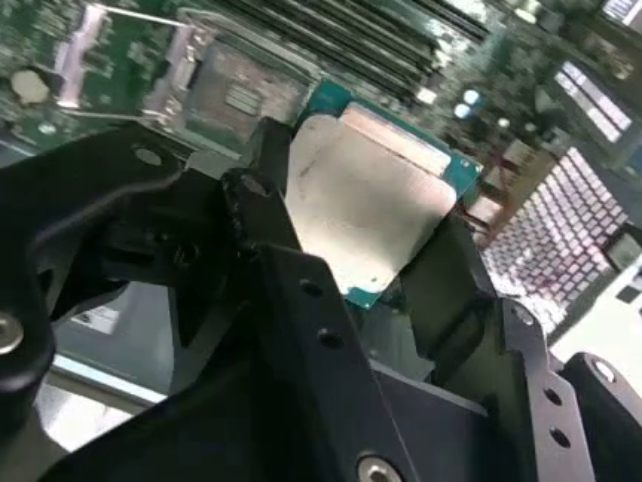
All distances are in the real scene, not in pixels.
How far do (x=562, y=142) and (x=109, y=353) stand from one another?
0.260m

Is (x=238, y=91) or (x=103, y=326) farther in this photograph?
(x=238, y=91)

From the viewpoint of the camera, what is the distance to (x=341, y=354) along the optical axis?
79 mm

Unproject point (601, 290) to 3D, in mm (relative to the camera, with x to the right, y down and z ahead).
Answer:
(109, 19, 229)

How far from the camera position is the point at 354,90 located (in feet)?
1.106

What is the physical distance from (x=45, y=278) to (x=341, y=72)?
270 millimetres

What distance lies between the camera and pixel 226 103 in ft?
1.120

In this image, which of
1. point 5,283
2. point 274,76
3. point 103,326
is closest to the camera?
point 5,283

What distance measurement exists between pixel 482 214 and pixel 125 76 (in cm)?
22.4

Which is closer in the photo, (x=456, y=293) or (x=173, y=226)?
(x=173, y=226)

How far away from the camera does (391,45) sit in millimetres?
320

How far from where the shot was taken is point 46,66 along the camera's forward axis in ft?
1.099

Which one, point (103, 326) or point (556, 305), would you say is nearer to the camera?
point (556, 305)

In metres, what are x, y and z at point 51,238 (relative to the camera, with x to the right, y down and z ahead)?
(-0.037, 0.000, 0.081)

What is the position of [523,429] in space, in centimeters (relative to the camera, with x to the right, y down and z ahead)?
(3.0, 2.7, 8.6)

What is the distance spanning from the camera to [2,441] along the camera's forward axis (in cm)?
6.3

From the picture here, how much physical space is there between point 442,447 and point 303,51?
0.278 m

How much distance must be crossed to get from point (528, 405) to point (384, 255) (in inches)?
2.67

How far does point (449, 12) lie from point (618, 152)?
0.123 meters

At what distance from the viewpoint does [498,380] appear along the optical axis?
10.3cm

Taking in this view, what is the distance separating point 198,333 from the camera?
10.3 centimetres

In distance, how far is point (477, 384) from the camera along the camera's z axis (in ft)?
0.358

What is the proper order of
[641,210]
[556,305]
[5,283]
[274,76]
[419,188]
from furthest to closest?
1. [274,76]
2. [556,305]
3. [641,210]
4. [419,188]
5. [5,283]
